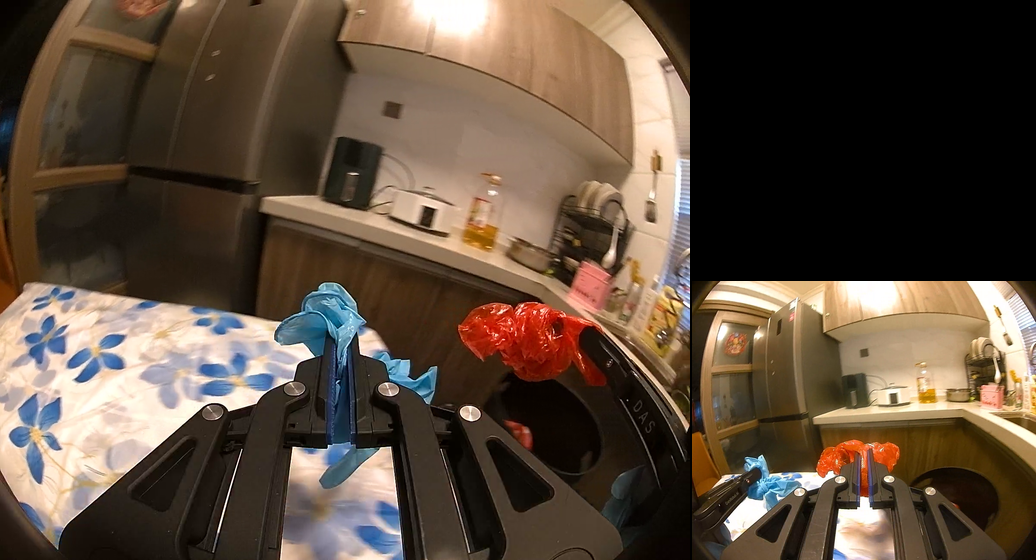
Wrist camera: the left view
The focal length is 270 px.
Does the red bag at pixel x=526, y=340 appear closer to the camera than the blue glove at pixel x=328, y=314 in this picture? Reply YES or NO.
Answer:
NO
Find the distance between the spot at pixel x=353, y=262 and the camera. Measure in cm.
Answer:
83.5
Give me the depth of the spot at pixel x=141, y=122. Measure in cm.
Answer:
72.1
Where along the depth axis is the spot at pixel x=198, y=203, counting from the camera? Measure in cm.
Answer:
74.9
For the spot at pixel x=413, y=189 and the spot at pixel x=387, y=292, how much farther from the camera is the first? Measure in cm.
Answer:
38.2
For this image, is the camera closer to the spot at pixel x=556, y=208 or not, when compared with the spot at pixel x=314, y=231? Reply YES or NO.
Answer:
NO
